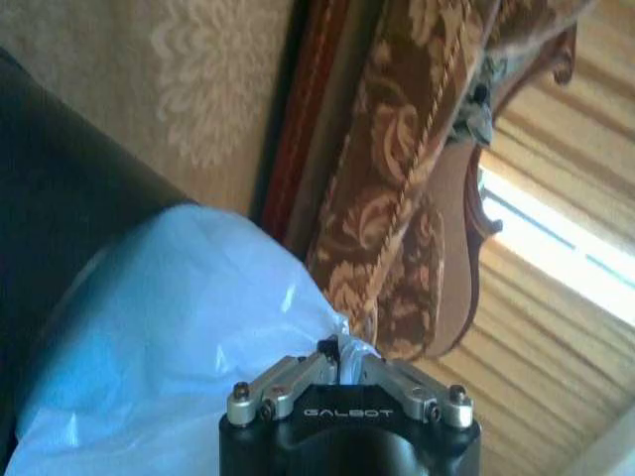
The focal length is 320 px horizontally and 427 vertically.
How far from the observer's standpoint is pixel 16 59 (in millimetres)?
354

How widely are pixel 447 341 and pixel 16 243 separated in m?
2.119

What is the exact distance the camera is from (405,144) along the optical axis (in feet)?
2.374

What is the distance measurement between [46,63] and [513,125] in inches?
87.90

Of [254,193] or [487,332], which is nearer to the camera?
[254,193]

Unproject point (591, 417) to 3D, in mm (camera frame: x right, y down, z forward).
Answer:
(2017, 989, 2395)

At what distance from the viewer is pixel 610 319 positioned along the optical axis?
2.141m

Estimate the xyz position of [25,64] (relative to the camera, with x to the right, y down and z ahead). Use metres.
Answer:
(-0.334, -0.149, 0.363)

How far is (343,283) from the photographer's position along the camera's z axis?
0.881m

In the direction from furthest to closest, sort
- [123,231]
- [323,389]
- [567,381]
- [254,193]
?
[567,381] → [254,193] → [123,231] → [323,389]

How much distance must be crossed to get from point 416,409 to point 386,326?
63.30 inches

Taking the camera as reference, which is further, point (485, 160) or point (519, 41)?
point (485, 160)

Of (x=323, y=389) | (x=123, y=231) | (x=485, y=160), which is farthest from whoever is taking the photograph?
(x=485, y=160)

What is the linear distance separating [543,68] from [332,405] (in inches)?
66.88

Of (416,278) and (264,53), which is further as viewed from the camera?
(416,278)

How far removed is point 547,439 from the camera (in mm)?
2561

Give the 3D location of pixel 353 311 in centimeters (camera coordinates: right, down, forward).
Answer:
(9.1, 15.0, 92.3)

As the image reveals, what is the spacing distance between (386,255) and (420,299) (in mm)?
837

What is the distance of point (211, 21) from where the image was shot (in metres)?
0.600

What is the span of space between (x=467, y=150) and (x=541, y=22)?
2.912ft

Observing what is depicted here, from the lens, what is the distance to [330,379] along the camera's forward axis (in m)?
0.172

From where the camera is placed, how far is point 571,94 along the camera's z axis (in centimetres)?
185.0

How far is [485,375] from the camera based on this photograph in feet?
8.423
